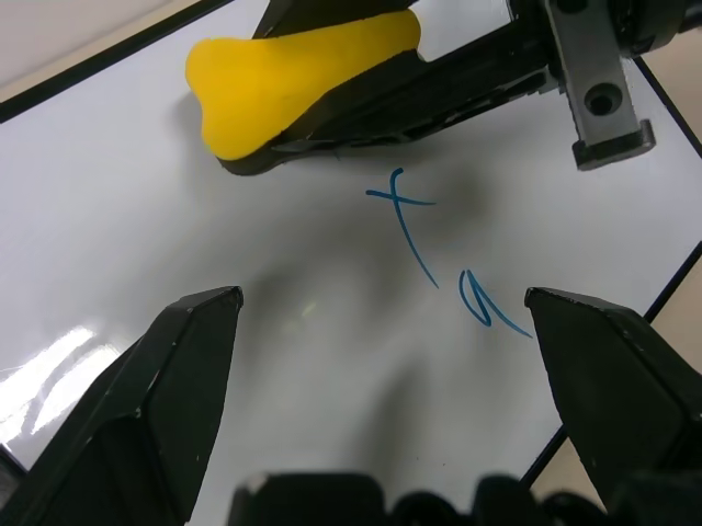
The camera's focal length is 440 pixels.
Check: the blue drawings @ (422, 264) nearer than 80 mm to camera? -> no
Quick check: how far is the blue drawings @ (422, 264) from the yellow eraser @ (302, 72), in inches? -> about 3.0 in
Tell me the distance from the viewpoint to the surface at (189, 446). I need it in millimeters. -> about 70 mm
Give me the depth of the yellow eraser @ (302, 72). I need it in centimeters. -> about 11.9 cm
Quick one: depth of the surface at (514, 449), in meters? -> about 0.151 m
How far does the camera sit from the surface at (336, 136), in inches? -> about 4.4 in
